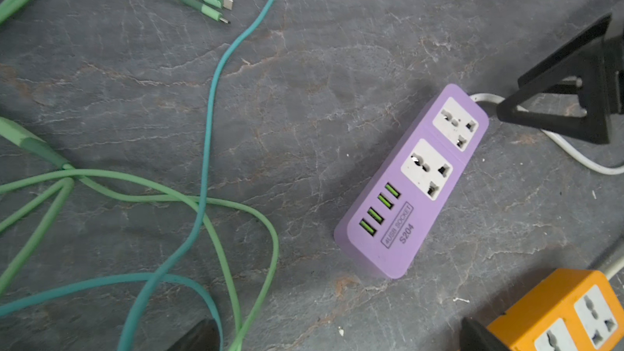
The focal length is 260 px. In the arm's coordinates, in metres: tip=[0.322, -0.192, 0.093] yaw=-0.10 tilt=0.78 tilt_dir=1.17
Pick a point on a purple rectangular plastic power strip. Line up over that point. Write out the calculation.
Purple rectangular plastic power strip: pixel (372, 252)
Going straight down, the gripper lands at: (299, 298)
Offset right in the picture ≈ 0.041 m
Offset up in the picture ≈ 0.027 m
Picture right, in the arm's axes = (cos(yaw), sin(yaw)) = (cos(-0.10), sin(-0.10)) = (0.995, -0.100)
Picture up, in the arm's axes = (-sin(yaw), cos(yaw)) = (0.100, 0.995)
Move = offset right · picture right + offset up · picture up = 0.041 · (0.995, -0.100) + 0.027 · (0.100, 0.995) = (0.043, 0.023) m
Goal = tip + move = (0.322, -0.192) + (0.043, 0.023) = (0.365, -0.169) m
Length of the move = √(0.043² + 0.023²) = 0.049 m
Lined up to begin with (within 0.02 m)? 0.049 ≥ 0.02, so no
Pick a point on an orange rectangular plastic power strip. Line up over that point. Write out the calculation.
Orange rectangular plastic power strip: pixel (535, 308)
Going straight down, the gripper lands at: (299, 298)
Offset right in the picture ≈ 0.182 m
Offset up in the picture ≈ -0.012 m
Picture right, in the arm's axes = (cos(yaw), sin(yaw)) = (cos(-0.10), sin(-0.10)) = (0.995, -0.100)
Picture up, in the arm's axes = (-sin(yaw), cos(yaw)) = (0.100, 0.995)
Move = offset right · picture right + offset up · picture up = 0.182 · (0.995, -0.100) + (-0.012) · (0.100, 0.995) = (0.180, -0.030) m
Goal = tip + move = (0.322, -0.192) + (0.180, -0.030) = (0.502, -0.222) m
Length of the move = √(0.180² + (-0.030)²) = 0.182 m
Lined up to begin with (within 0.02 m)? 0.182 ≥ 0.02, so no
